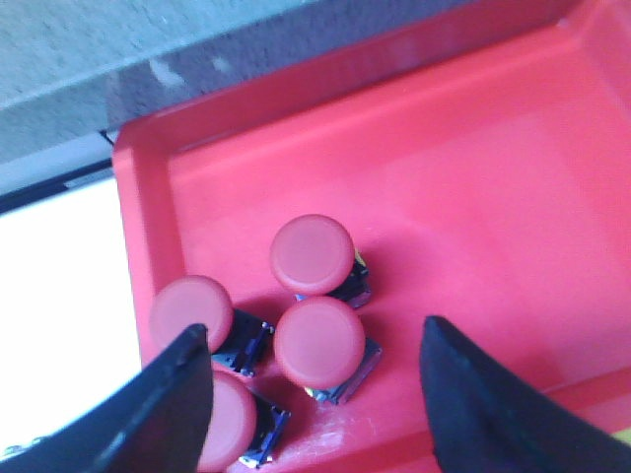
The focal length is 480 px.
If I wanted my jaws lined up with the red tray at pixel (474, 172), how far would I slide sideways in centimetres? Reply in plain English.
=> 9.5 cm right, roughly.
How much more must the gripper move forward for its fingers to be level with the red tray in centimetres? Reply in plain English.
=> Approximately 19.2 cm.
